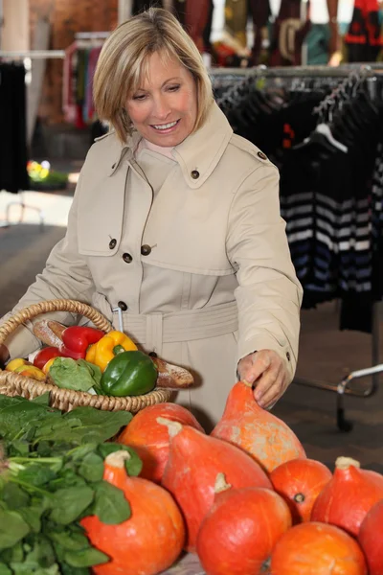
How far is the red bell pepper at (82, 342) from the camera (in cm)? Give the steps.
Edge pixels: (61, 335), (104, 335)
True span ≈ 9.4 cm
Span in the image = 104 - 61 = 43 px
Focal length ≈ 840 px
Depth = focal length · true span / span in the image = 840 · 9.4 / 43 = 183.6 cm
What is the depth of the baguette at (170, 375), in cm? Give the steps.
Edge pixels: (151, 356), (193, 383)
True span ≈ 10.7 cm
Span in the image = √((193 - 151)² + (383 - 356)²) = 50 px
Depth = focal length · true span / span in the image = 840 · 10.7 / 50 = 179.8 cm
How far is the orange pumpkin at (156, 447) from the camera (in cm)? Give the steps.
Edge pixels: (192, 413), (140, 476)
True span ≈ 13.9 cm
Span in the image = √((192 - 140)² + (476 - 413)²) = 82 px
Depth = focal length · true span / span in the image = 840 · 13.9 / 82 = 142.4 cm
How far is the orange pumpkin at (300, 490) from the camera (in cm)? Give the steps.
Edge pixels: (277, 467), (309, 520)
True span ≈ 9.8 cm
Span in the image = √((309 - 277)² + (520 - 467)²) = 62 px
Depth = focal length · true span / span in the image = 840 · 9.8 / 62 = 132.8 cm
